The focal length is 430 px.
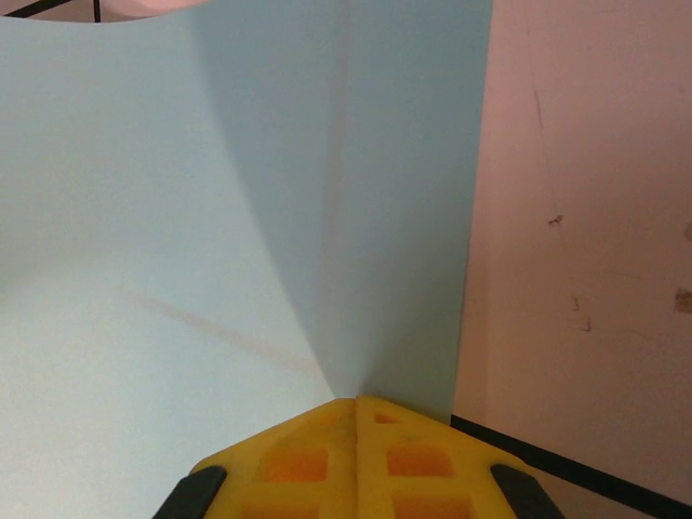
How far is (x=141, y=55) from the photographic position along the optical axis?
0.412ft

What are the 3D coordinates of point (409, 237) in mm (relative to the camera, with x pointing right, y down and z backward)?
(12, -5, -82)

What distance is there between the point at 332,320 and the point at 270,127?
0.154 ft

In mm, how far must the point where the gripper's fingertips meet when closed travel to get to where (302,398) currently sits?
17

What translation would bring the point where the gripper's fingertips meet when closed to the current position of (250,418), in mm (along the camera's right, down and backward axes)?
(-28, 8, -25)

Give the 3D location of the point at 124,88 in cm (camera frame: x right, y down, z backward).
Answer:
(-6.9, -5.5, -13.3)

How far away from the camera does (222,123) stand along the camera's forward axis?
0.109 metres

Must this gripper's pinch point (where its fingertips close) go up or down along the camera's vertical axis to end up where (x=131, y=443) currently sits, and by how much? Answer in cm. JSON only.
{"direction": "down", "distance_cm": 3.4}

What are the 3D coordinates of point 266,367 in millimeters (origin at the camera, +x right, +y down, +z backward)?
(-21, 27, -111)

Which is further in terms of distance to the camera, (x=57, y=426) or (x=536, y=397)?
(x=57, y=426)

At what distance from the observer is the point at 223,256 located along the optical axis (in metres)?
0.116

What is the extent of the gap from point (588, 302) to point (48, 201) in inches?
7.85

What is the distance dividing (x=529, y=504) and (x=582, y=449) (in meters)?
0.021

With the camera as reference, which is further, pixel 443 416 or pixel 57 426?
pixel 57 426

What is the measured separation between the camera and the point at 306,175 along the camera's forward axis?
0.312ft

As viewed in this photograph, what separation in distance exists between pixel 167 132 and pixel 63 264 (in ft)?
0.307

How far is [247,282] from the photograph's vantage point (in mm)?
111

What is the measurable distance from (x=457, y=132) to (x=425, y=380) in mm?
47

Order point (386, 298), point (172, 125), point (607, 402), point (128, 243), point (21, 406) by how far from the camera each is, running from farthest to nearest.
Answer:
point (21, 406), point (128, 243), point (172, 125), point (386, 298), point (607, 402)

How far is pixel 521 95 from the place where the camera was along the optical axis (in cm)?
6.7

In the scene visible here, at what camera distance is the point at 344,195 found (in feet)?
0.295

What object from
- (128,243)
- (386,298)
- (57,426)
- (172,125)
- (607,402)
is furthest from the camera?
(57,426)

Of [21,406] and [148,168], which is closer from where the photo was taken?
[148,168]

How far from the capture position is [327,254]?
94 millimetres

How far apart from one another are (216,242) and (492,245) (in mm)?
74

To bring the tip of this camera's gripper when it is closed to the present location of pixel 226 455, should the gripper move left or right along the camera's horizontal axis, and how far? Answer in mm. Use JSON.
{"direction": "left", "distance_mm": 21}

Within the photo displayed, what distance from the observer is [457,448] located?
0.223 feet
